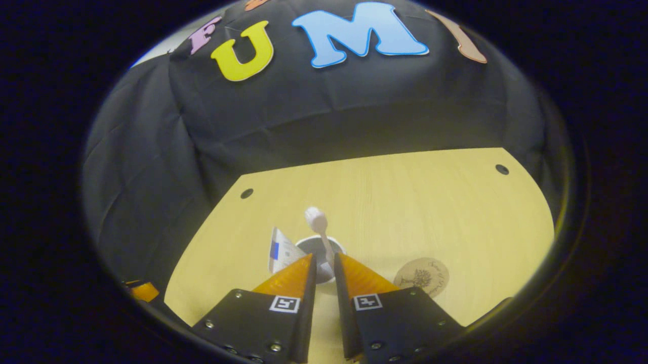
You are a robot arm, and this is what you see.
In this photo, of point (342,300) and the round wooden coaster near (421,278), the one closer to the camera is point (342,300).
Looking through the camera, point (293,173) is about 56.6 centimetres away.
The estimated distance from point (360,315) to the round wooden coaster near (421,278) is 18.2 centimetres.
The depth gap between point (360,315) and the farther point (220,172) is 74.0 centimetres.
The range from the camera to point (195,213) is 88.6 centimetres.
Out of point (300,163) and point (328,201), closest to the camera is point (328,201).
